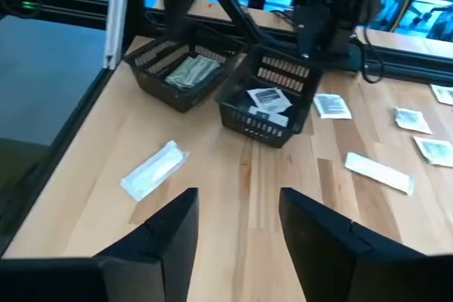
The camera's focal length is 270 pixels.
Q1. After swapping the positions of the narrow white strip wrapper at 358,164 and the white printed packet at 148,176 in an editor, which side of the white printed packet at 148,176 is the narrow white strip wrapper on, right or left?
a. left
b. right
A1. a. left

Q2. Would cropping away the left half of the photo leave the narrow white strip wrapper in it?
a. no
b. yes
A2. b. yes

